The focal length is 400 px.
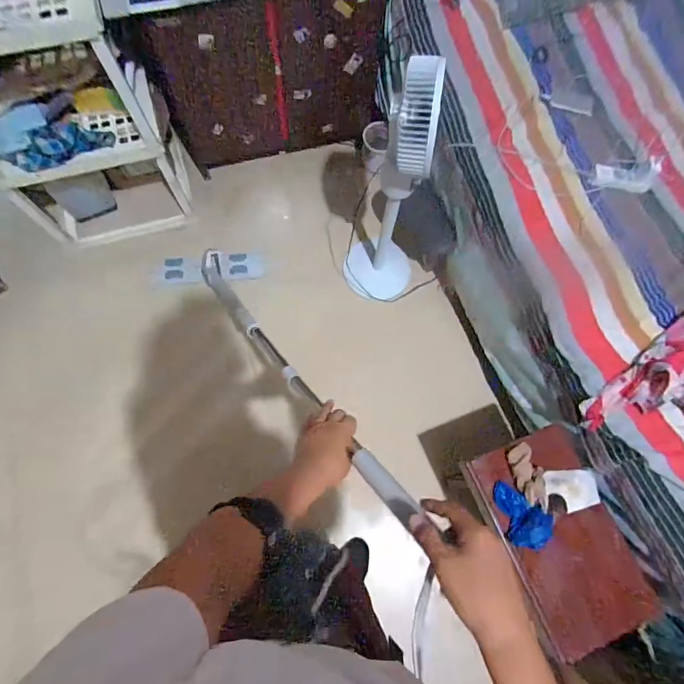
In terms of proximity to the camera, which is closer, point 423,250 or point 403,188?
point 403,188

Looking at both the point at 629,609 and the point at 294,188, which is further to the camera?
the point at 294,188

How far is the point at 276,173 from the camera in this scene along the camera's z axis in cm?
158.7

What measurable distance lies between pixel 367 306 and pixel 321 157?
0.642m

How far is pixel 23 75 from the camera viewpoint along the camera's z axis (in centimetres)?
111.8

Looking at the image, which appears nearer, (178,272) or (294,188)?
(178,272)

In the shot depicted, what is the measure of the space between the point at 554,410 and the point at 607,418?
17.1 cm

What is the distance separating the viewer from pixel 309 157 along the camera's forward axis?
1.627 meters

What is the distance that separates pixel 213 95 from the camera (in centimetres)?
133.5

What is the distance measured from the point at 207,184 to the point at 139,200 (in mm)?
358

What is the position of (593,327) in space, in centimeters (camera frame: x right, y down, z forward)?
(64.8, -3.8, 102.1)

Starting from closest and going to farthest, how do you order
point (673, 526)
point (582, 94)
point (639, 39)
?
1. point (673, 526)
2. point (582, 94)
3. point (639, 39)

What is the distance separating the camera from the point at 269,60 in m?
1.303

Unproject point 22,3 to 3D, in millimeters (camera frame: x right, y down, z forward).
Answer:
(-711, -753, 881)

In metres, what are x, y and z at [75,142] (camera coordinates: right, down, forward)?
(-0.793, -0.593, 1.180)

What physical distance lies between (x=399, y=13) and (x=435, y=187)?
544 millimetres

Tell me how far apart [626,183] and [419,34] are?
31.29 inches

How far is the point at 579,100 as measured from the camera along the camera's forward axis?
1217 mm

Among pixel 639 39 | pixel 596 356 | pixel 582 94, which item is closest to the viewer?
pixel 596 356

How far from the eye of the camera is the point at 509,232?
1110mm

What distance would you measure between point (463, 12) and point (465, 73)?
26.2cm

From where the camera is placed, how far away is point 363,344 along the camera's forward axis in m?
1.756

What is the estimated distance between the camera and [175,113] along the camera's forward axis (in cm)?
139.3
